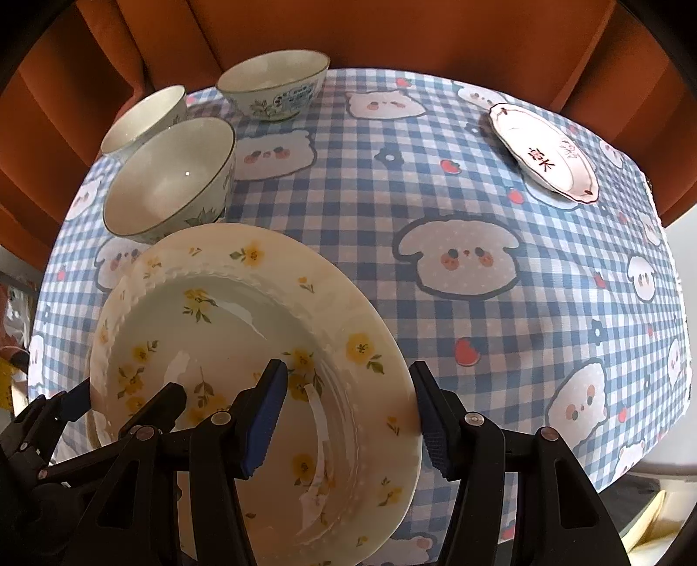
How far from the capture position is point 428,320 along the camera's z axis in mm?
189

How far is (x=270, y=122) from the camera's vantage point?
0.845 ft

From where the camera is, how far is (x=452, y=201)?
0.222 meters

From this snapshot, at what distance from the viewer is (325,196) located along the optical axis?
0.221 m

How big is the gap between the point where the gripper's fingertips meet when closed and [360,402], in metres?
0.036

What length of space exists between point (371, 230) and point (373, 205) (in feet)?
0.085

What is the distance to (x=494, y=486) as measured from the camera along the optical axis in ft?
0.147

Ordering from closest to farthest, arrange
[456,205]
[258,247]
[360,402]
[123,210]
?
[360,402] < [258,247] < [123,210] < [456,205]

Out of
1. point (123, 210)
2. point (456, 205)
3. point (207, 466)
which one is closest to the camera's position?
point (207, 466)

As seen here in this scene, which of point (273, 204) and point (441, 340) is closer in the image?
point (441, 340)

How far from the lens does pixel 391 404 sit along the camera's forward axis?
0.092 m

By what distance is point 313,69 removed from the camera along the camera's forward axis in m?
0.217

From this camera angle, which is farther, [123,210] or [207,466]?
[123,210]

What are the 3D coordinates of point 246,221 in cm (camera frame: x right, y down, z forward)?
(-8.6, -6.6, 21.3)

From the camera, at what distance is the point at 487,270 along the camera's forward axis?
0.201 metres

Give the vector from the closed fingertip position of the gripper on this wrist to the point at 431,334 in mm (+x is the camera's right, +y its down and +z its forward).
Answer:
(60, -11, 56)

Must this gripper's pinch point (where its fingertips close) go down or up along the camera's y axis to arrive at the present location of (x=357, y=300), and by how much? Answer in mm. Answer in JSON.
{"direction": "up", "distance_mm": 36}

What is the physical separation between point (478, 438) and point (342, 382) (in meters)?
0.053

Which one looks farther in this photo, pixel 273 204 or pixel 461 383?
pixel 273 204

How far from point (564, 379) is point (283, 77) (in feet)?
1.436

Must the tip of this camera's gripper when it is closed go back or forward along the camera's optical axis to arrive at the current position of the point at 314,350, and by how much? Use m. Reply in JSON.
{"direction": "back", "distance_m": 0.023}

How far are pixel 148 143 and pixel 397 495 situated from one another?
30.4 centimetres

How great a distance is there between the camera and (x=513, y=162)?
24.6 cm

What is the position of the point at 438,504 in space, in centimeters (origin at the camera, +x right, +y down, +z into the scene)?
(6.8, 15.2, 14.7)

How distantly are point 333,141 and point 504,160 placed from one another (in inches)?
7.85

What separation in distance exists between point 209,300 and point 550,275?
275mm

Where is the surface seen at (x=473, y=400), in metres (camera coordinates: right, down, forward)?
(0.092, 0.074, 0.170)
